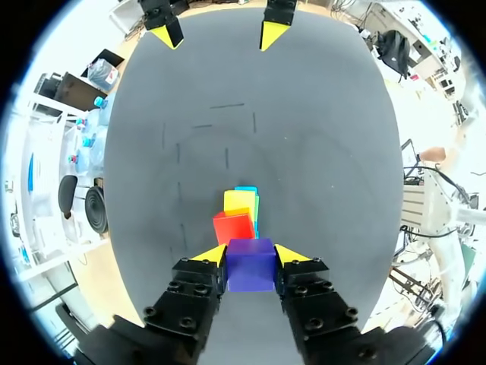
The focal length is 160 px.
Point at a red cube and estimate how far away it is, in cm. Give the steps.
Pixel: (234, 226)
Endpoints: (215, 230), (251, 221)
Size in pixels = √((251 - 215)² + (230 - 221)²) = 37 px
Physical size ≈ 3.2 cm
Depth = focal length · physical size / size in pixels = 160 · 3.2 / 37 = 13.8 cm
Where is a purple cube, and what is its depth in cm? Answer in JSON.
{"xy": [250, 265], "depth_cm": 9.3}
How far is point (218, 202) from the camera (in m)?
0.248
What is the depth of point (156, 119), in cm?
24.7
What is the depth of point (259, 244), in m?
0.106
